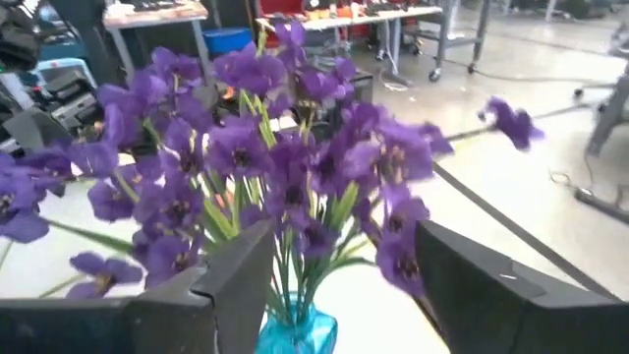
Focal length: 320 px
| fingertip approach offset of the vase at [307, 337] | 13.0 cm |
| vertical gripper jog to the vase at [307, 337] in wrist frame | 19.0 cm down |
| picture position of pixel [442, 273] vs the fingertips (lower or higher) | lower |
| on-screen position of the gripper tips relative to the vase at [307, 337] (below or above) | above |
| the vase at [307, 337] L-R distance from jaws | 1.9 cm left |
